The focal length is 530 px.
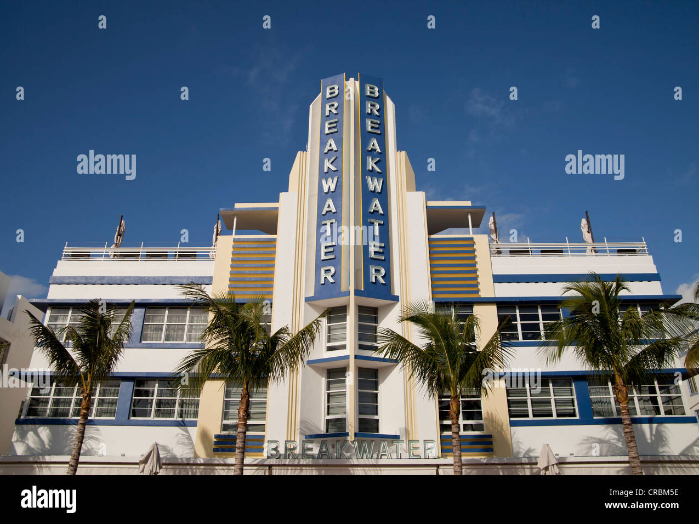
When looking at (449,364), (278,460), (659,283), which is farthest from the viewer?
(659,283)

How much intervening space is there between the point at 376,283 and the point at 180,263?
1133cm

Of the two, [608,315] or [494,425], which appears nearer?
[608,315]

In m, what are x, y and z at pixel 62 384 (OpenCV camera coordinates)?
(-13.83, 5.91, 25.76)

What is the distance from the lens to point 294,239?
2855 centimetres

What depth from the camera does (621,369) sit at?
1834cm

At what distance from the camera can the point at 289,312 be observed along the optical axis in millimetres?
26674

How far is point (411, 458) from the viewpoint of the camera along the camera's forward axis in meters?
22.2

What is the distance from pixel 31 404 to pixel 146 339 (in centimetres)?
616

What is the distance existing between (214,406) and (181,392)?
185cm

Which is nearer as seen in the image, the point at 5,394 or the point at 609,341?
the point at 609,341

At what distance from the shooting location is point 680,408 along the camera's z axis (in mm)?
25446

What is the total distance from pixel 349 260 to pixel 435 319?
8.62 meters

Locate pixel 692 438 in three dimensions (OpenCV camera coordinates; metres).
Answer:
(15.94, 8.21, 24.79)

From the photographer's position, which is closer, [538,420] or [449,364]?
[449,364]

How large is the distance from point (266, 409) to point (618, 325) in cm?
1547

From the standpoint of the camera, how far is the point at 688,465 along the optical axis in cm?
2154

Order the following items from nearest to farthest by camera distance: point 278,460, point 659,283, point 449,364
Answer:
point 449,364 → point 278,460 → point 659,283

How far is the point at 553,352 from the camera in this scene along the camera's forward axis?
2554 cm

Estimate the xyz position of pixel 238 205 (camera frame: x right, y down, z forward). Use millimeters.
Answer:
(-6479, -3324, 31237)

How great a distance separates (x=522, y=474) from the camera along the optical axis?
21607mm

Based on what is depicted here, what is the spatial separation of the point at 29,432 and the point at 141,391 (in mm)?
5432

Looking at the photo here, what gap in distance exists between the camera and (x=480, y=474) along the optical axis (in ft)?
71.0
